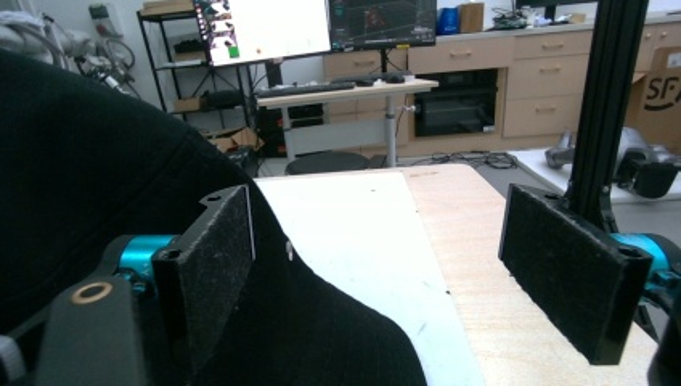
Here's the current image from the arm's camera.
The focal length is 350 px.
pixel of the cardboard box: [660, 76]
